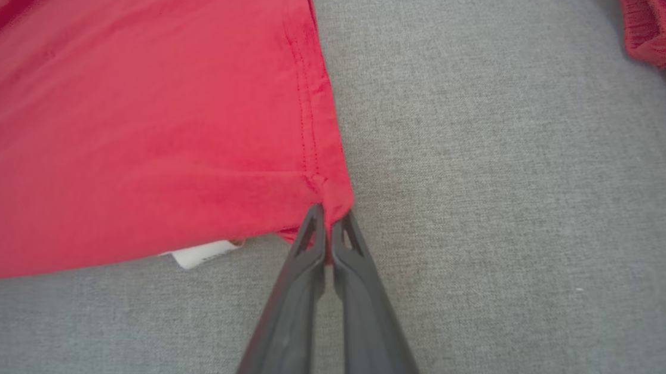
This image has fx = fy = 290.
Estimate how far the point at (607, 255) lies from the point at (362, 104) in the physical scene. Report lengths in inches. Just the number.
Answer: 5.3
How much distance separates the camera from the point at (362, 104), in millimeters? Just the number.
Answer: 161
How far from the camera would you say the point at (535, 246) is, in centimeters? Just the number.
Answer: 12.6
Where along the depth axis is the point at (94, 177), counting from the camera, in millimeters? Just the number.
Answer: 164
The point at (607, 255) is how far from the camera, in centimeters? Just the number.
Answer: 12.1
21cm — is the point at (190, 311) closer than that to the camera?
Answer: Yes
